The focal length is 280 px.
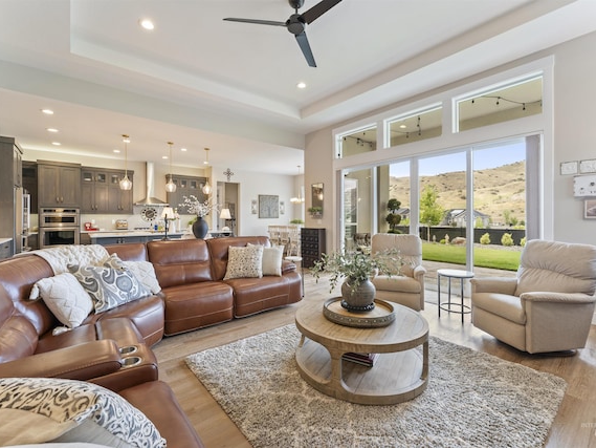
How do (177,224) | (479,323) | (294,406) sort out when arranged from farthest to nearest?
(177,224) > (479,323) > (294,406)

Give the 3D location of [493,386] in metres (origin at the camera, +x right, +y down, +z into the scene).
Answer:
(1.43, 1.19, 2.06)

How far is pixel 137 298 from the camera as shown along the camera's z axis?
270 cm

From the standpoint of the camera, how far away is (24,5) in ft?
8.59

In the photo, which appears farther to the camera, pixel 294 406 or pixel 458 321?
pixel 458 321

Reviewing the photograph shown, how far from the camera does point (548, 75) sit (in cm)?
346

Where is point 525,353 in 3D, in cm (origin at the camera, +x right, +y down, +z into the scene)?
(209, 118, 259)

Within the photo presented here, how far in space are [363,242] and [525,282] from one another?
10.8ft

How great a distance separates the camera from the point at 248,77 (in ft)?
14.7

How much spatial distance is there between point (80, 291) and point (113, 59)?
10.5 ft

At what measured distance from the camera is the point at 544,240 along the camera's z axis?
3192mm

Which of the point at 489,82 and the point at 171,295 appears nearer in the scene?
the point at 171,295

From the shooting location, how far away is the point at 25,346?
5.38ft

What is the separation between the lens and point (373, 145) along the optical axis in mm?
5685

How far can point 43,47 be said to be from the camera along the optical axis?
329 centimetres

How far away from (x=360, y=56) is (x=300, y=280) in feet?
10.6

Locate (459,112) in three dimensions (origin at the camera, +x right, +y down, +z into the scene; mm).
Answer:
(2525, -1738, 4422)

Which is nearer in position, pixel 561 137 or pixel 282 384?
pixel 282 384

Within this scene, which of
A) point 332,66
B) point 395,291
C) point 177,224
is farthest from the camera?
point 177,224

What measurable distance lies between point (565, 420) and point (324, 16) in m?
4.00

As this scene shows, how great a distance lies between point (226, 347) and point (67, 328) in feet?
4.10

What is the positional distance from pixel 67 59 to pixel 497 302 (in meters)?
5.68

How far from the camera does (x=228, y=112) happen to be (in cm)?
547
